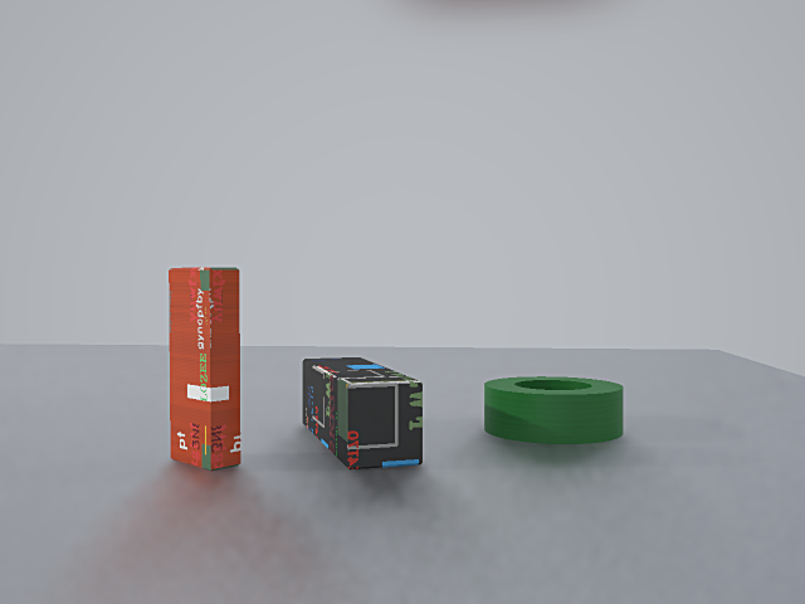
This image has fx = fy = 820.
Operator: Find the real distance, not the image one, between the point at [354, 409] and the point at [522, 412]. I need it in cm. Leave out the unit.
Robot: 7.8
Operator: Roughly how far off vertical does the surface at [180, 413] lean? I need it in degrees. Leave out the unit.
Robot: 0
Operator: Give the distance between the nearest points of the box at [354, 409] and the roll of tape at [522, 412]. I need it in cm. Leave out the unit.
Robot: 4.3
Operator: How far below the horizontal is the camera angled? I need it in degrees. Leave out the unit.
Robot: 2
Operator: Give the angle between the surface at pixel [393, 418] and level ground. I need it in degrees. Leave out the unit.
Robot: 90
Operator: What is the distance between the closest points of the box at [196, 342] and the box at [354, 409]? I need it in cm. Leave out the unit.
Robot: 3.3
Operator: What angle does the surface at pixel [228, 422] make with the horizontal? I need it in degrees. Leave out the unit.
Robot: 90
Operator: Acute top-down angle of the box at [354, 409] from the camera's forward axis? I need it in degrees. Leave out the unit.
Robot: 17
